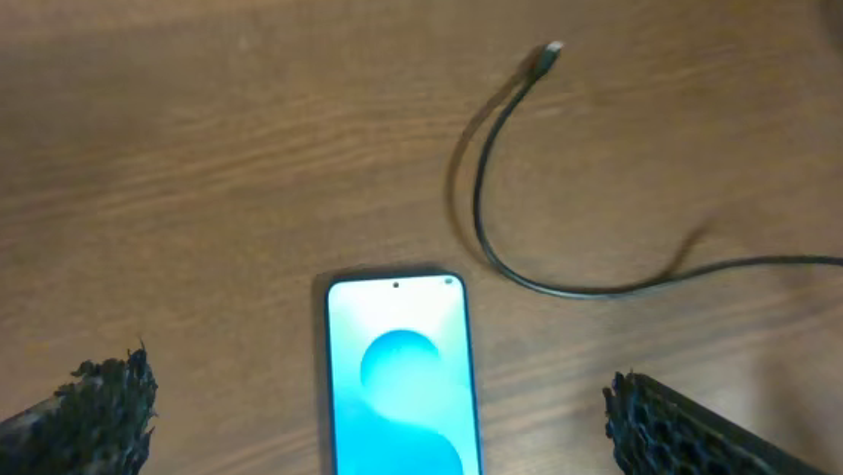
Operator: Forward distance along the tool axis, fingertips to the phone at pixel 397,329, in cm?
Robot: 14.0
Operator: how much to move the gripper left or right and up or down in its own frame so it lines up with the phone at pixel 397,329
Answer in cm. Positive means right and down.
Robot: [+0.4, +9.5]
